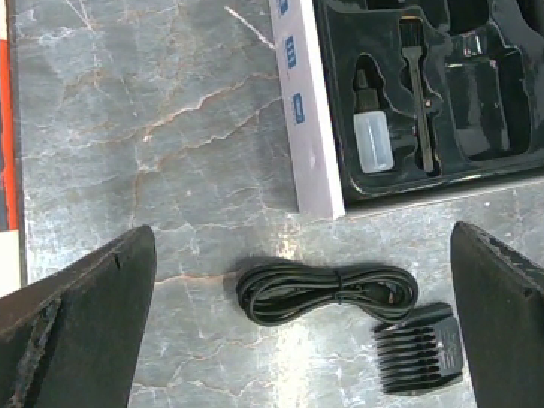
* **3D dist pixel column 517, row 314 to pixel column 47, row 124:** 10 in
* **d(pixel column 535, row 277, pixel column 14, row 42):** 11 in
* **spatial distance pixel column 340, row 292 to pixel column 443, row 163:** 4 in
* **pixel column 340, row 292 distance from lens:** 13 in
